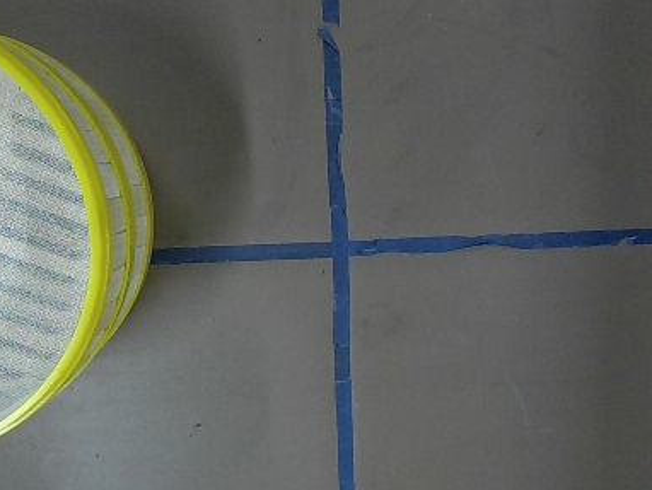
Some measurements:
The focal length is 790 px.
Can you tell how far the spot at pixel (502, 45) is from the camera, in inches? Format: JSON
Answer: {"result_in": 18.8}
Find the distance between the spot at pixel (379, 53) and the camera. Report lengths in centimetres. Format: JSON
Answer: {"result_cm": 47.6}
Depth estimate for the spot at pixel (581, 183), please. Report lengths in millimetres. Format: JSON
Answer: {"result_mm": 488}
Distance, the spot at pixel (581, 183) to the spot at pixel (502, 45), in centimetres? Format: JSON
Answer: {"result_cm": 9.7}
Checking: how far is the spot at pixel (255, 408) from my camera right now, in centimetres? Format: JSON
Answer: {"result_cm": 50.0}
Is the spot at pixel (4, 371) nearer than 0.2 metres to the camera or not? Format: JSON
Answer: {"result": false}
